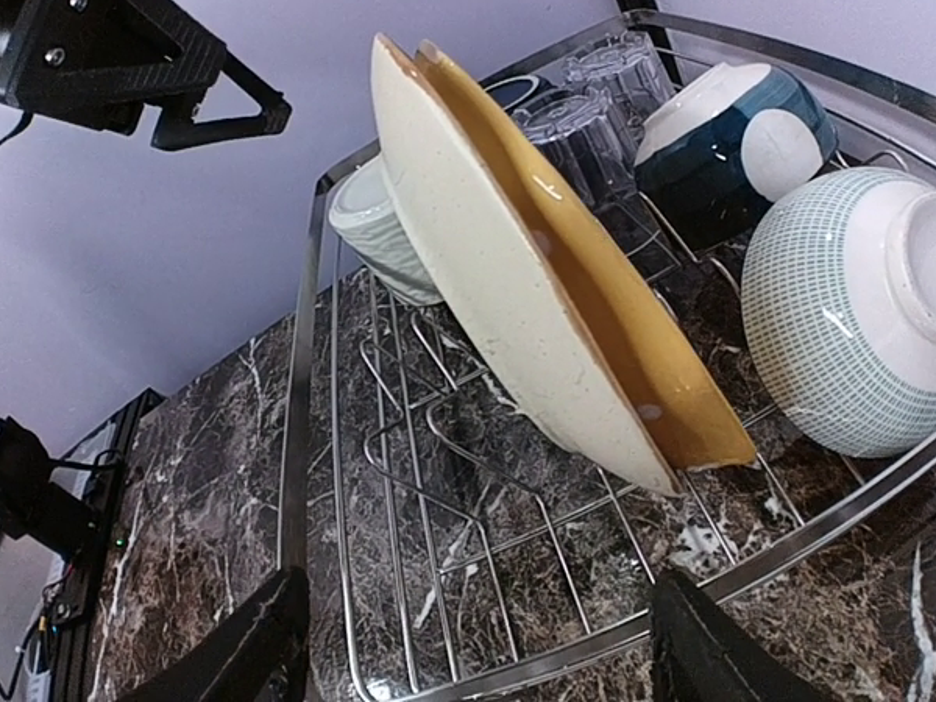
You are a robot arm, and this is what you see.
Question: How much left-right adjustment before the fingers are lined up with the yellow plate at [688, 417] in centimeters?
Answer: 4.7 centimeters to the right

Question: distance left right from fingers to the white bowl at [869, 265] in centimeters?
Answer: 11.8 centimeters to the right

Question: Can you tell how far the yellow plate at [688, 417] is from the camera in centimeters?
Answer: Roughly 11.5 centimeters

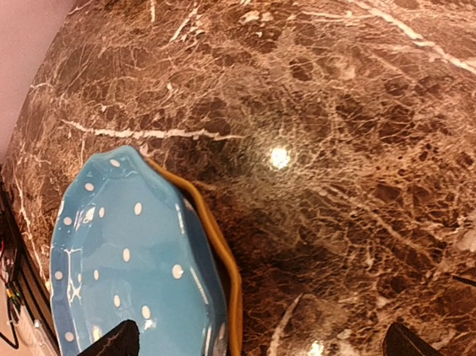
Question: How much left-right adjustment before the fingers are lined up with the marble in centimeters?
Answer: 4.6 centimeters to the right

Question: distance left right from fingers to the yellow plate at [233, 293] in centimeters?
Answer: 1.3 centimeters to the left

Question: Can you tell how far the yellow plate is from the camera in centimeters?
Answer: Roughly 13.1 centimeters

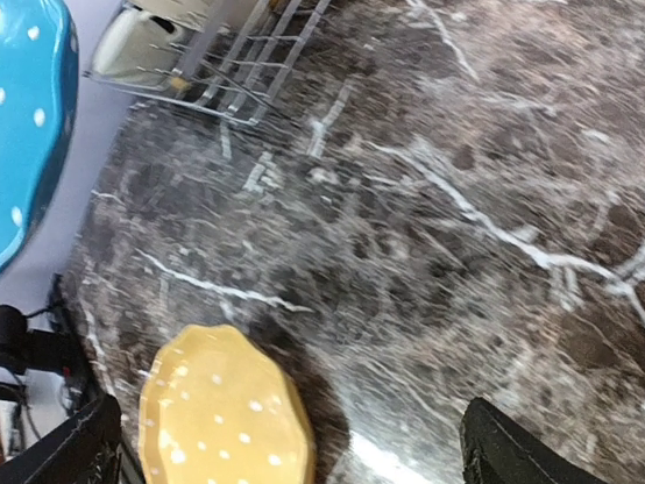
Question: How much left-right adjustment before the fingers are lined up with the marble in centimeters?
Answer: 8.7 centimeters to the right

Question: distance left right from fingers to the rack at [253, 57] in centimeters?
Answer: 4.1 centimeters to the left

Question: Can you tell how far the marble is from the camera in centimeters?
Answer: Roughly 21.5 centimeters

